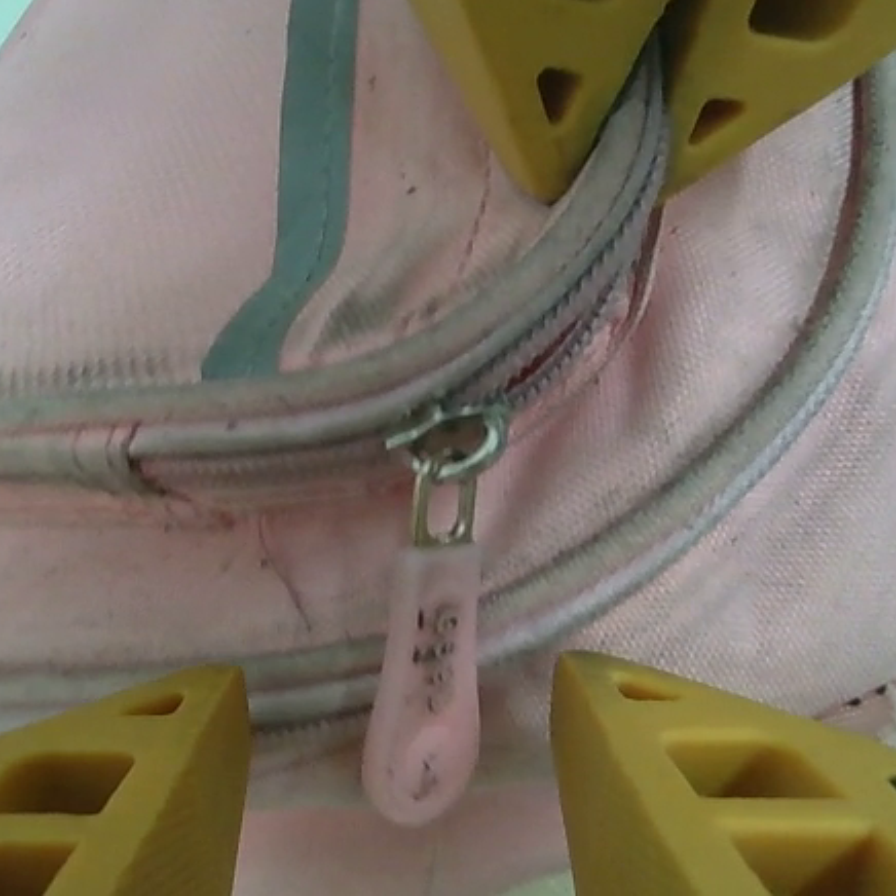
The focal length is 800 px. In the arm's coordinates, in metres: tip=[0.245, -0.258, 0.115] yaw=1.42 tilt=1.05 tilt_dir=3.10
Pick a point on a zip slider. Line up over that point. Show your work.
Zip slider: at (424, 732)
Where the gripper would land: (393, 689)
Offset right in the picture: about 0.005 m
Offset up in the picture: about -0.005 m
Picture right, in the arm's axes = (cos(yaw), sin(yaw)) = (cos(1.42), sin(1.42)) = (0.150, 0.989)
Picture up, in the arm's axes = (-sin(yaw), cos(yaw)) = (-0.989, 0.150)
Move = offset right * picture right + offset up * picture up = 0.005 * (0.150, 0.989) + (-0.005) * (-0.989, 0.150) = (0.006, 0.004) m
New position = tip + move = (0.245, -0.258) + (0.006, 0.004) = (0.251, -0.254) m
Distance to move = sqrt(0.006^2 + 0.004^2) = 0.007 m
Lined up already (within 0.02 m)? 0.007 < 0.02, so yes
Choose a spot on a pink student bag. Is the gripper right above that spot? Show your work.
Pink student bag: at (350, 360)
Where the gripper would land: (393, 689)
Offset right in the picture: about 0.001 m
Offset up in the picture: about 0.028 m
Picture right, in the arm's axes = (cos(yaw), sin(yaw)) = (cos(1.42), sin(1.42)) = (0.150, 0.989)
Picture up, in the arm's axes = (-sin(yaw), cos(yaw)) = (-0.989, 0.150)
Move = offset right * picture right + offset up * picture up = 0.001 * (0.150, 0.989) + 0.028 * (-0.989, 0.150) = (-0.028, 0.005) m
New position = tip + move = (0.245, -0.258) + (-0.028, 0.005) = (0.217, -0.253) m
Distance to move = sqrt((-0.028)^2 + 0.005^2) = 0.028 m
Lined up (within 0.02 m)? 0.028 >= 0.02, so no
